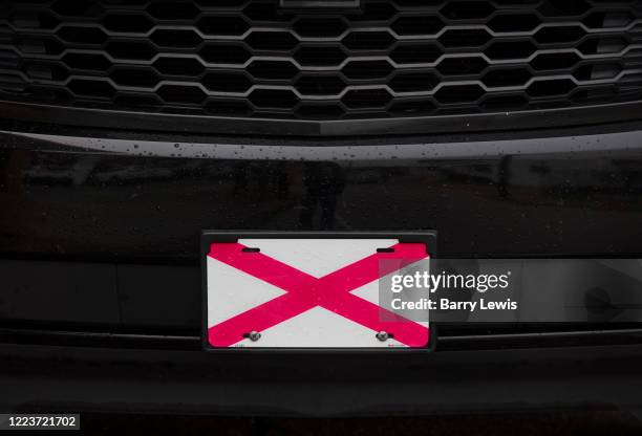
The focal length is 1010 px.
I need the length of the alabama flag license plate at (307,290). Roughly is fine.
It comes to about 1 ft.
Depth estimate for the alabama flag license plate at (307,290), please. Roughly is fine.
I'd estimate 5 ft.
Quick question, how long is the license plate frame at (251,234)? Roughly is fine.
1 ft.
